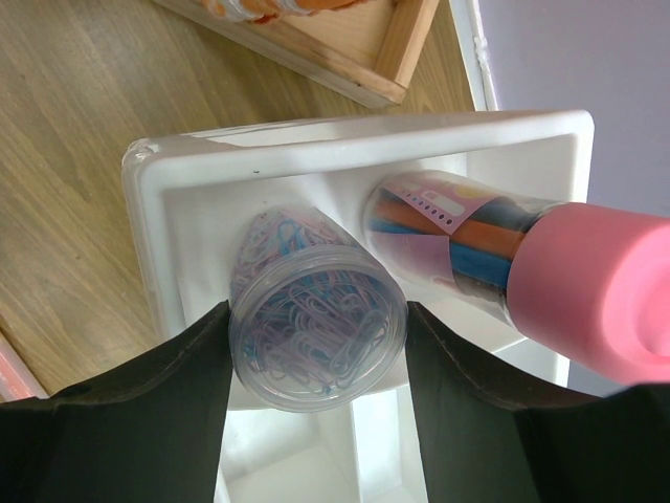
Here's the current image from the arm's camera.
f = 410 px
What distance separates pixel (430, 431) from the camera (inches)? 3.8 in.
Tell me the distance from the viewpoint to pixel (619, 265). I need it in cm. 9.2 cm.
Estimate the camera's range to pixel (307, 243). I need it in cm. 13.2 cm.
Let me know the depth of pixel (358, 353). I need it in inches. 5.3 in.
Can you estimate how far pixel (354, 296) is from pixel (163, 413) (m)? 0.067 m.
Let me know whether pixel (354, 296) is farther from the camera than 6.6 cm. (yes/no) Yes.
